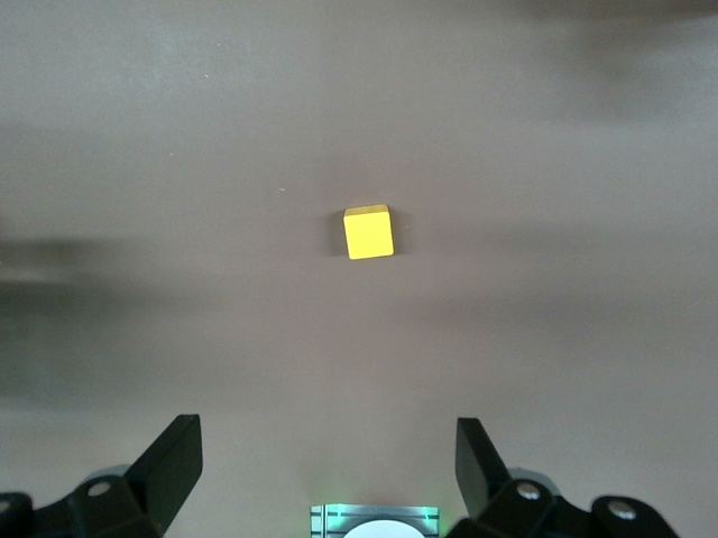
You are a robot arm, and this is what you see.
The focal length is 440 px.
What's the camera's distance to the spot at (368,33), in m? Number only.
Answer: 0.454
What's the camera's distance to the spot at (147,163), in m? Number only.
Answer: 0.498
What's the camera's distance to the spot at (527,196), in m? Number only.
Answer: 0.507
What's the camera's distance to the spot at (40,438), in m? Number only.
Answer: 0.622
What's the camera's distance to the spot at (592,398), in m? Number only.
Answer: 0.592
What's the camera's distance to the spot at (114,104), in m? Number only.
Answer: 0.479
